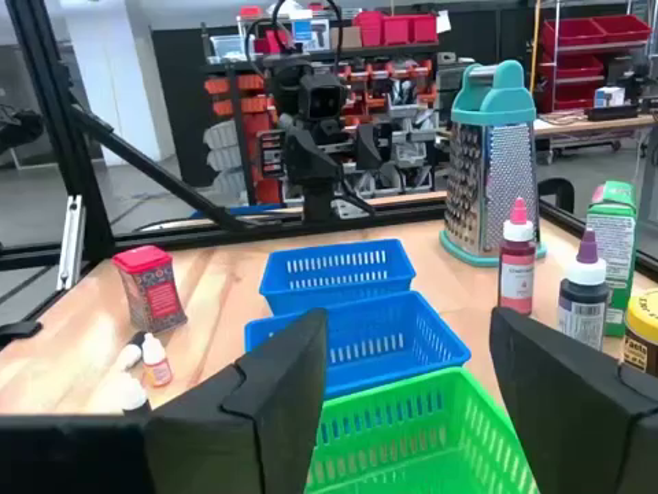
Please compare the point at <576, 249> and the point at <396, 36> and say which is nearer to the camera.
Answer:
the point at <576, 249>
I want to know how far the point at <121, 81> is from the camera. Write numbers in words.
Answer:
four hundred fifty-nine centimetres
I want to know how far the point at <374, 113> is from the camera. Write numbers in words.
Answer:
two hundred thirty centimetres
Camera-to-point at <387, 212> range? Write numbers in words.
Answer:
seventy-six centimetres
Distance between the point at <121, 81> and the point at <387, 212> please
Write numbers in words.
Answer:
four hundred sixty-six centimetres
How much distance separates the camera from the point at <136, 194>? Write numbers in words.
Answer:
four hundred thirty-seven centimetres
What's the distance between the point at <307, 427> and the point at <396, 36>? Write numbers in words.
Answer:
two hundred sixty-one centimetres
